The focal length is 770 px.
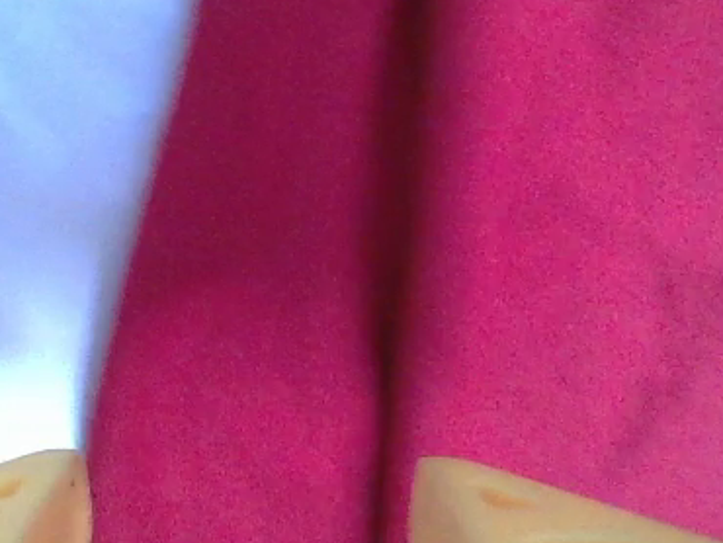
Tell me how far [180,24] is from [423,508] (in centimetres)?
7.3

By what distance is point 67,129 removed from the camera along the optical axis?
0.104 m

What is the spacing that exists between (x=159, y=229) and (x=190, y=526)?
0.049 meters

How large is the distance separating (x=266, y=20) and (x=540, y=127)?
53 mm

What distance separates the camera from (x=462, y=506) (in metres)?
0.081

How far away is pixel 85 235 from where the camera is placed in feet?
0.353

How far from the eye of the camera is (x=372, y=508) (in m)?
0.138

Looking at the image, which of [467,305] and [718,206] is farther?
[718,206]

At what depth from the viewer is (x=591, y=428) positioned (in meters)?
0.157

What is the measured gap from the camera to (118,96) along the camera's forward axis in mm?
106

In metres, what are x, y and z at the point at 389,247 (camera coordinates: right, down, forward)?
(0.004, -0.004, 0.130)

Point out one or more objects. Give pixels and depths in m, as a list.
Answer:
- t-shirt (258,325): 0.123 m

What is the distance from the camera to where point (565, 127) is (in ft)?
0.463

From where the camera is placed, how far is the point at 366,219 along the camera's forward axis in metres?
0.128

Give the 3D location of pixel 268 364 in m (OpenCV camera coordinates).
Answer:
(-0.015, 0.015, 0.125)

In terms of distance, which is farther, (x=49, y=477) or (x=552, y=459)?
(x=552, y=459)

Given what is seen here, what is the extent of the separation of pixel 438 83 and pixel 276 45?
0.093ft

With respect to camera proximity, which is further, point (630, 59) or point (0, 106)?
point (630, 59)
